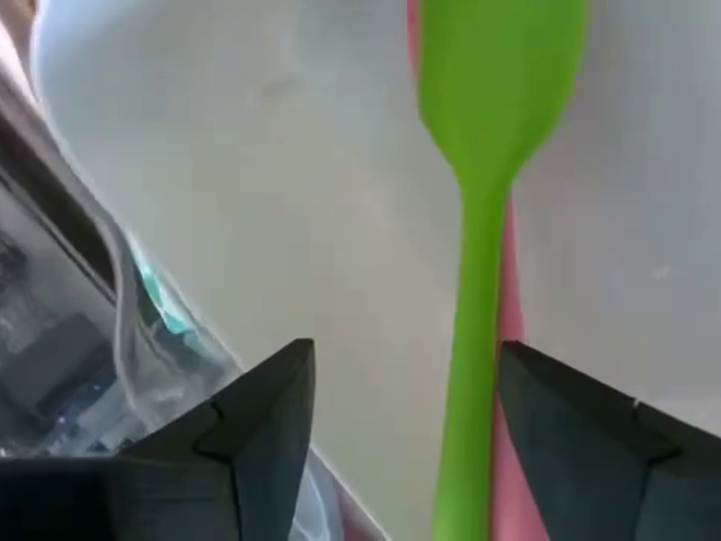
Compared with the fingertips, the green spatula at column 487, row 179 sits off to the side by 2 centimetres right.
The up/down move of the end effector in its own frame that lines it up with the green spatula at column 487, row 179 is 4 centimetres up.
